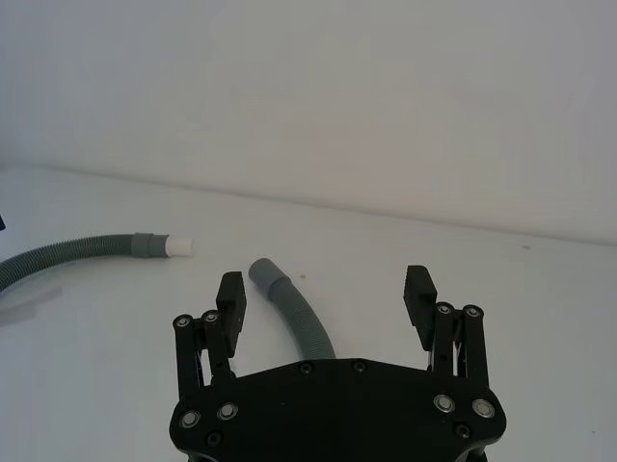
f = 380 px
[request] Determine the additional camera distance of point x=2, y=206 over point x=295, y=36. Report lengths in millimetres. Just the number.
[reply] 76
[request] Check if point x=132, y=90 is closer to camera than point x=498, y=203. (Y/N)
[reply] N
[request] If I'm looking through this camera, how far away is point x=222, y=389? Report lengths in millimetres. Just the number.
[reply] 116
